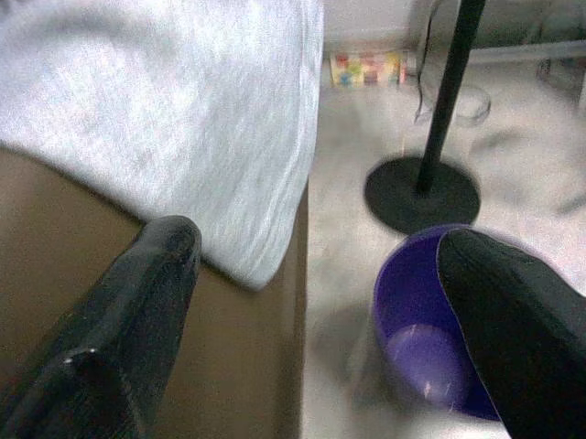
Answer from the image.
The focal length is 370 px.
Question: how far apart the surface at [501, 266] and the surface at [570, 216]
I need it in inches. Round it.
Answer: 40 in

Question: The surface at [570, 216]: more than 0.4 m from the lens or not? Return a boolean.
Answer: true

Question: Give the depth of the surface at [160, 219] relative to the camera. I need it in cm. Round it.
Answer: 9 cm

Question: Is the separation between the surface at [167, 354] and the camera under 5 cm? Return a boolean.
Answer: false

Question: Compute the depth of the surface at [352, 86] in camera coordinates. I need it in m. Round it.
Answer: 1.23 m

